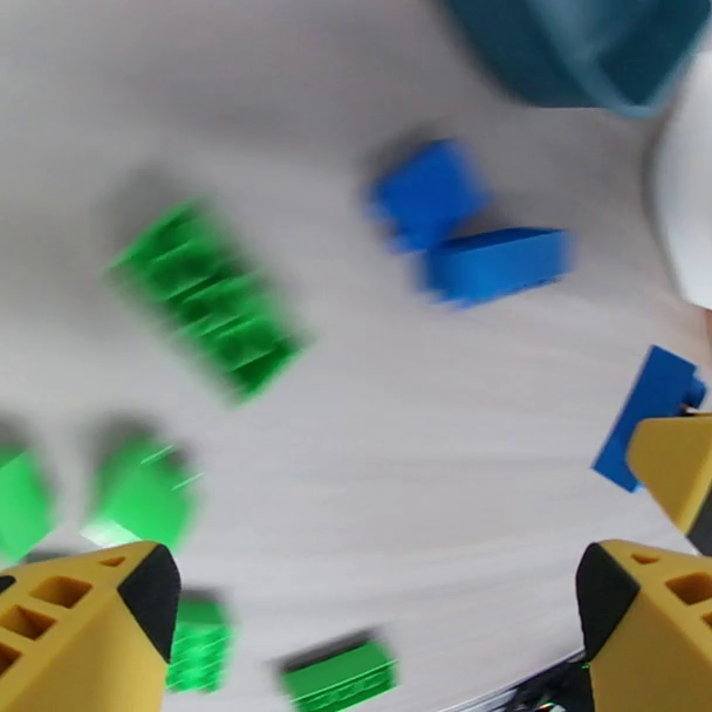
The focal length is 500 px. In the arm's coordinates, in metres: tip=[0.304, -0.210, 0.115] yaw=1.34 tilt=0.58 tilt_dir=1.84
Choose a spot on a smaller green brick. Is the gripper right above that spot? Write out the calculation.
Smaller green brick: pixel (202, 631)
Going straight down, the gripper lands at: (224, 424)
Error right in the picture ≈ -0.026 m
Error up in the picture ≈ -0.085 m
Picture right, in the arm's axes = (cos(yaw), sin(yaw)) = (cos(1.34), sin(1.34)) = (0.229, 0.973)
Picture up, in the arm's axes = (-sin(yaw), cos(yaw)) = (-0.973, 0.229)
Move = error right * picture right + error up * picture up = -0.026 * (0.229, 0.973) + (-0.085) * (-0.973, 0.229) = (0.077, -0.045) m
New position = tip + move = (0.304, -0.210) + (0.077, -0.045) = (0.381, -0.255) m
Length of the move = sqrt(0.077^2 + (-0.045)^2) = 0.089 m
Lined up (within 0.02 m)? 0.089 >= 0.02, so no
